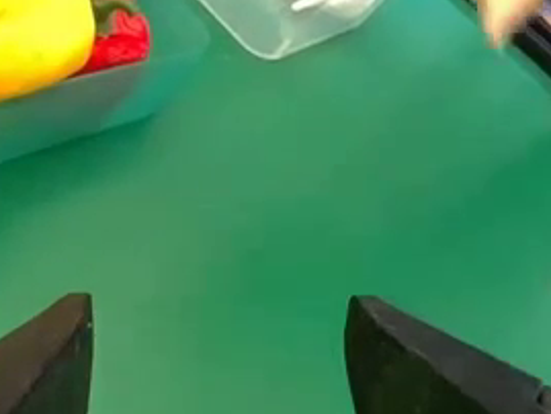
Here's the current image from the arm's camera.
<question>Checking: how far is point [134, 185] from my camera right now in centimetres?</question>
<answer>39.5</answer>
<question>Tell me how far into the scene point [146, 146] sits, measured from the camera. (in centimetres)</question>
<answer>41.8</answer>
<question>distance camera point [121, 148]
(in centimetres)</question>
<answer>40.6</answer>
